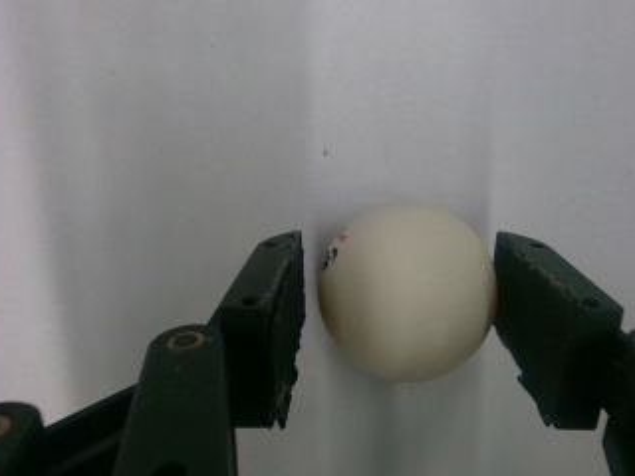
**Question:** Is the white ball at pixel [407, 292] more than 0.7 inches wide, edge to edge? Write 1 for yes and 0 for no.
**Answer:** 1

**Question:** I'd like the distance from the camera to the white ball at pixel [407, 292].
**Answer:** Close to 3 inches.

